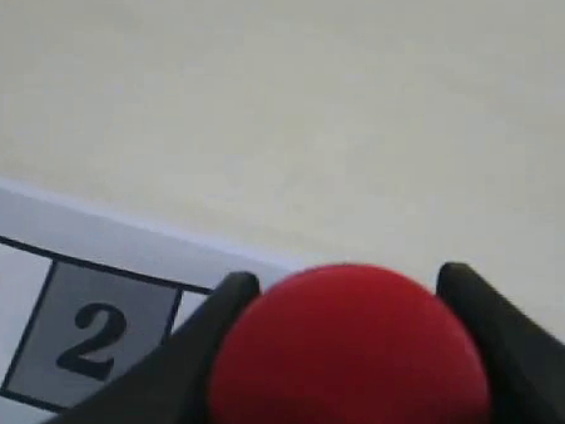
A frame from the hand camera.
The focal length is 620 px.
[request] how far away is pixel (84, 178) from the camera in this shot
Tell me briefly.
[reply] Somewhere near 229 millimeters.
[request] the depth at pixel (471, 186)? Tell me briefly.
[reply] 207 millimeters.
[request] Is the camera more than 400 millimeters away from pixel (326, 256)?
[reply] nope
